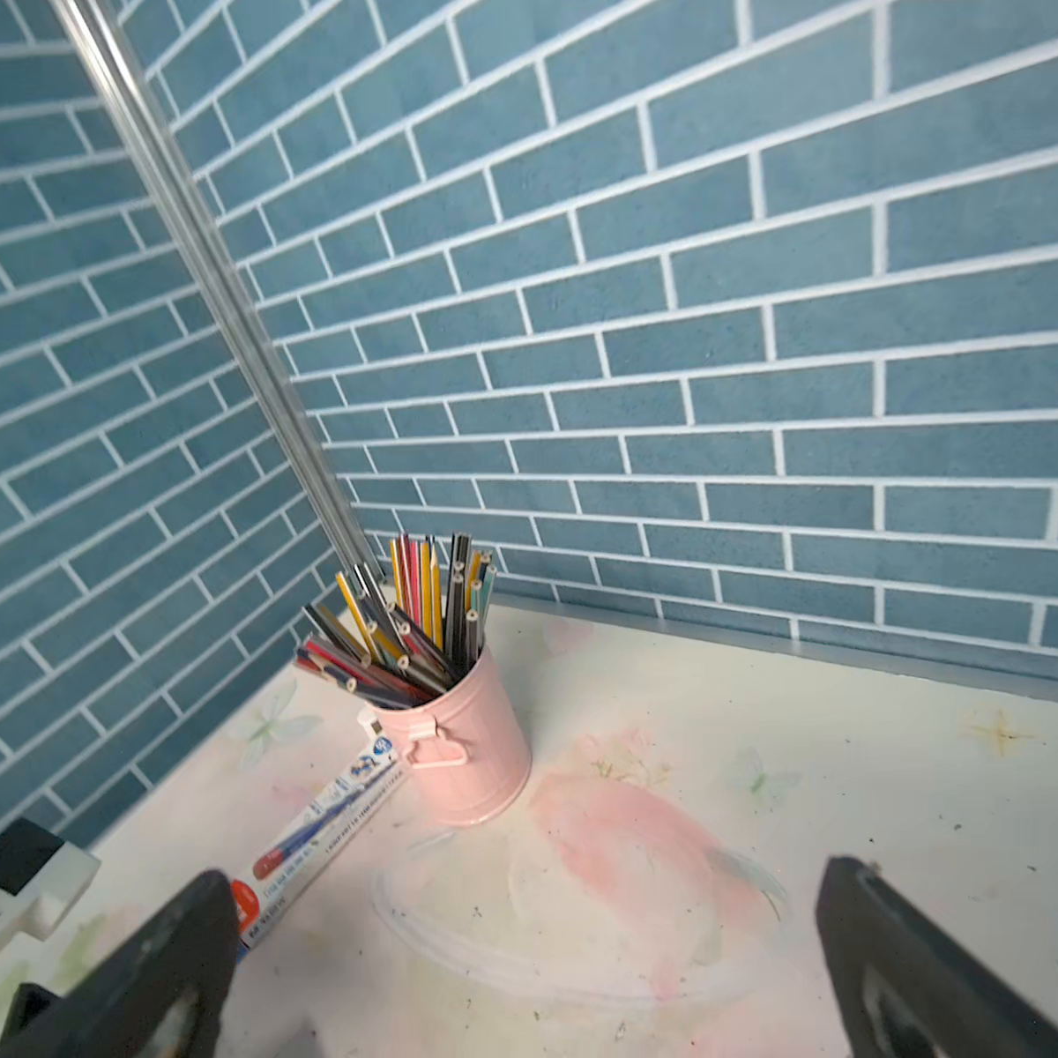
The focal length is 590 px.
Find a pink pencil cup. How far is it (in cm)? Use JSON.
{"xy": [461, 740], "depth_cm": 41.0}
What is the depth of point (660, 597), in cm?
57.9
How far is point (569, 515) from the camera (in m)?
0.587
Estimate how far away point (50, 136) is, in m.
0.557
